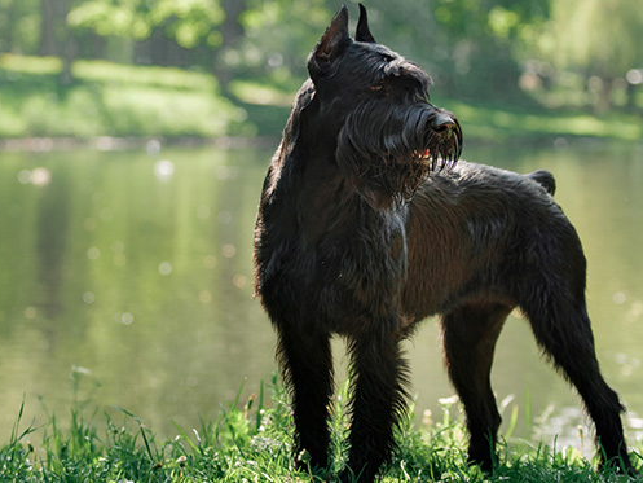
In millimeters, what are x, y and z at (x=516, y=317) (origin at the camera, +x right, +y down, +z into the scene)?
(1990, 778, 23099)

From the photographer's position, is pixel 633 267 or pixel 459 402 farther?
pixel 633 267

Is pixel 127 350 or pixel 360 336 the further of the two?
pixel 127 350

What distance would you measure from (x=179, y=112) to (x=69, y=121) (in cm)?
524

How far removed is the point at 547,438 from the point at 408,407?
21.1 ft

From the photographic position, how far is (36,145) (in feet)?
213

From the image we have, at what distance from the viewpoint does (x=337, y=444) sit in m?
9.25

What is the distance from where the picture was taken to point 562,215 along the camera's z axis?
9042mm

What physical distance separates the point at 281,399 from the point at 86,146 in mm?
56311

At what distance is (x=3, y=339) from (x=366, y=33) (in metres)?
12.8

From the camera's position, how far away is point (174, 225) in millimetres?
33776

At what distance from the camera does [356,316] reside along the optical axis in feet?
25.3

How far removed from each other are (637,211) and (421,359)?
62.6 ft

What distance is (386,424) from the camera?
803 cm

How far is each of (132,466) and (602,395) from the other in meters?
1.89

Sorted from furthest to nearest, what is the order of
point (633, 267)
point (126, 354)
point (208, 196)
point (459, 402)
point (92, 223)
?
1. point (208, 196)
2. point (92, 223)
3. point (633, 267)
4. point (126, 354)
5. point (459, 402)

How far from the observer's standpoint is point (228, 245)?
30.5 metres

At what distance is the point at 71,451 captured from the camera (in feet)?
35.5

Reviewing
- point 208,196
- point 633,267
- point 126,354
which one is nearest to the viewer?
point 126,354

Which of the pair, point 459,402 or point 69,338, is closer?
point 459,402

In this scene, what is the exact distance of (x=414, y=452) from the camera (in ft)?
30.6

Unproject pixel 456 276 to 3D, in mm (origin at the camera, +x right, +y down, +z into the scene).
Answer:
(513, 133, 8650)

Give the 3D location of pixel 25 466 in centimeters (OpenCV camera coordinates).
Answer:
(-115, 88, 881)
